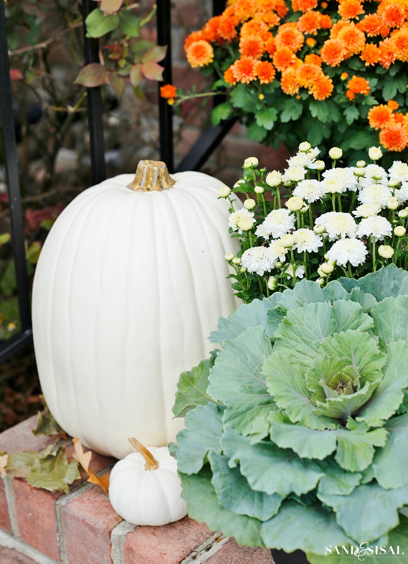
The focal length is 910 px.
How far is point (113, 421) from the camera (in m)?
1.126
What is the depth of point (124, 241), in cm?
108.8
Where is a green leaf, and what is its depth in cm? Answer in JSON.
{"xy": [241, 378], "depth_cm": 97.4}
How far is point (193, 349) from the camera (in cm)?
110.8
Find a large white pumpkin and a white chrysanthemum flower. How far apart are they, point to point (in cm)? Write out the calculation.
Large white pumpkin: pixel (129, 303), depth ≈ 108.1 cm
White chrysanthemum flower: pixel (348, 252), depth ≈ 100.4 cm
Offset in the image plane ≈ 25.4 cm
Depth offset = 108.1 − 100.4 = 7.7 cm
Distance = √(offset in the image plane² + depth offset²) = √(25.4² + 7.7²) = 26.5 cm
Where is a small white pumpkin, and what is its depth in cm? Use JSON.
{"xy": [147, 486], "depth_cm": 105.8}
